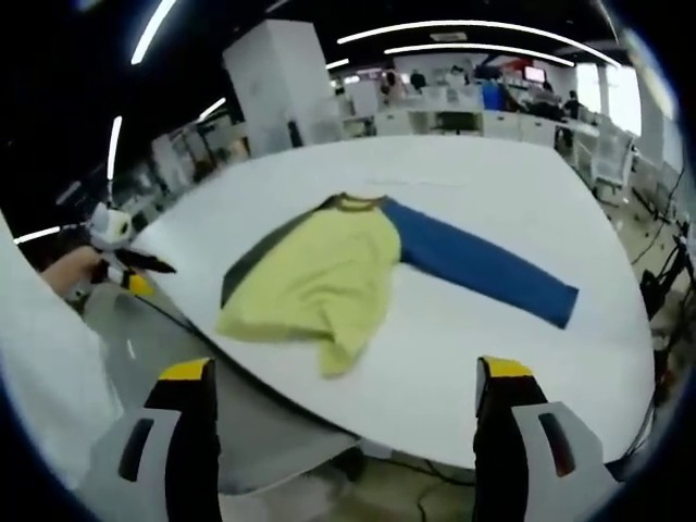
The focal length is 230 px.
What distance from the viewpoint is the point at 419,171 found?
25.22 inches

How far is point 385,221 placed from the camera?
465mm

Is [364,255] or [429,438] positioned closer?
[429,438]

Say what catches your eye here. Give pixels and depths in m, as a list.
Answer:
- outstretched blue sleeve [484, 270]: 0.306 m

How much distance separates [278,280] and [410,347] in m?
0.26

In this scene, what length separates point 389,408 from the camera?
0.21 m

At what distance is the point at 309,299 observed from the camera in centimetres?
35.0

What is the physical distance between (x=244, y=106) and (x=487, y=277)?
147.81 inches

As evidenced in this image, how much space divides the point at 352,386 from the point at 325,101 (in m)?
2.95

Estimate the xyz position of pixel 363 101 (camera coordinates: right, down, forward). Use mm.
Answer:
(218, -1783, 2139)

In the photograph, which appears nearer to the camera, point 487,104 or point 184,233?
point 184,233

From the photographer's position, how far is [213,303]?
1.354 feet

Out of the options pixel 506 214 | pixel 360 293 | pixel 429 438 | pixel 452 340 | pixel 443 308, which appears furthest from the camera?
pixel 506 214

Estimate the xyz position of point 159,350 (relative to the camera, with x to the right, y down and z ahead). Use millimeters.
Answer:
(-389, 190, 342)

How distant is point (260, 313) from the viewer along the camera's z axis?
34.0 centimetres

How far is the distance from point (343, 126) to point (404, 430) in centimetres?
333.2

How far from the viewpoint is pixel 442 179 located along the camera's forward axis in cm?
56.5

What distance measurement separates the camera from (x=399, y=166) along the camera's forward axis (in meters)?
0.70
